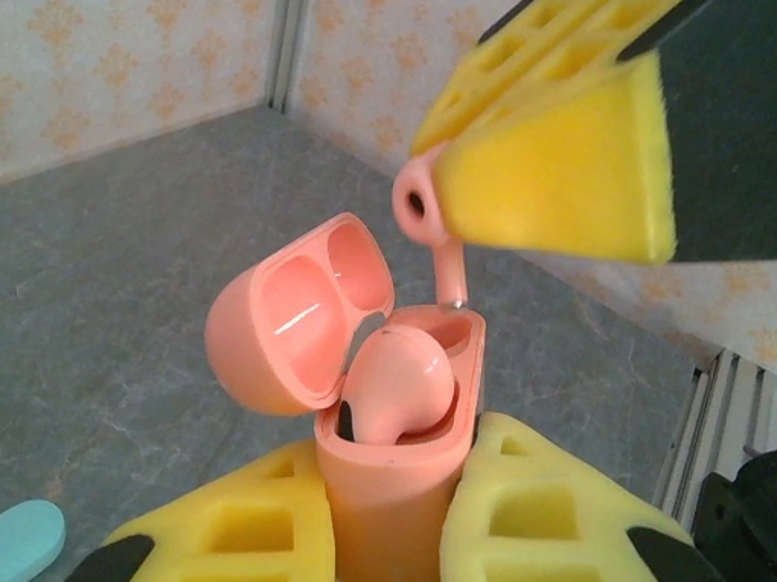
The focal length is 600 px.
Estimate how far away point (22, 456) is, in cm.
42.1
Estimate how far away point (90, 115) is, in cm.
71.0
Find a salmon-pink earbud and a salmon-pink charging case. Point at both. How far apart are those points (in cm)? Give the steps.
Salmon-pink earbud: pixel (398, 390), depth ≈ 7.8 cm
Salmon-pink charging case: pixel (273, 310), depth ≈ 8.3 cm
Difference across the image ≈ 2.0 cm
Depth difference = 8.3 − 7.8 = 0.5 cm
Total distance = √(difference across the image² + depth difference²) = √(2.0² + 0.5²) = 2.1 cm
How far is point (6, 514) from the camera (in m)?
0.369
